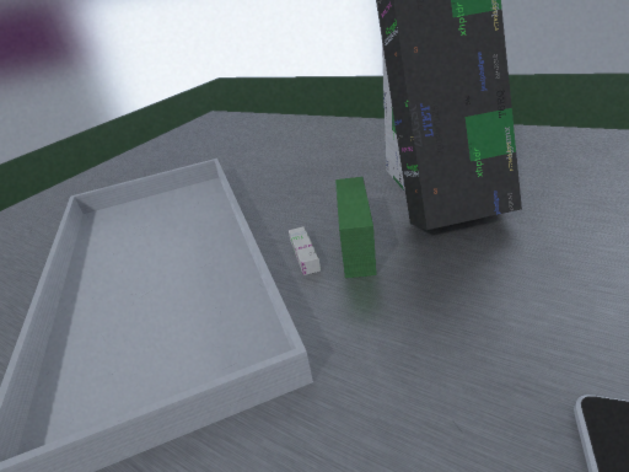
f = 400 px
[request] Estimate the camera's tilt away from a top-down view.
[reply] ~57 deg
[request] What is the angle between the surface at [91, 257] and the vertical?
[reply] ~90 deg
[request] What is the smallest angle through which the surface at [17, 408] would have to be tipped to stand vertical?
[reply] ~0 deg
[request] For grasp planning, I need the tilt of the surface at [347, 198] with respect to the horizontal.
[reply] ~0 deg
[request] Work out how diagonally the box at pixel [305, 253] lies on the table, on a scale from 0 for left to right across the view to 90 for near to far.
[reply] ~76 deg
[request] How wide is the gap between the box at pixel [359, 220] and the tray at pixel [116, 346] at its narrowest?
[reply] ~62 mm
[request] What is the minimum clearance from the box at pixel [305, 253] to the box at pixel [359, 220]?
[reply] ~21 mm
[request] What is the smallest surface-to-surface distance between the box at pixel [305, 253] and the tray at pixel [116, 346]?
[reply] ~31 mm
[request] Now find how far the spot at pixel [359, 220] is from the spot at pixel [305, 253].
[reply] ~64 mm
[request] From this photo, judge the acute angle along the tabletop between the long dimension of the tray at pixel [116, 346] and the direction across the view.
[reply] ~70 deg
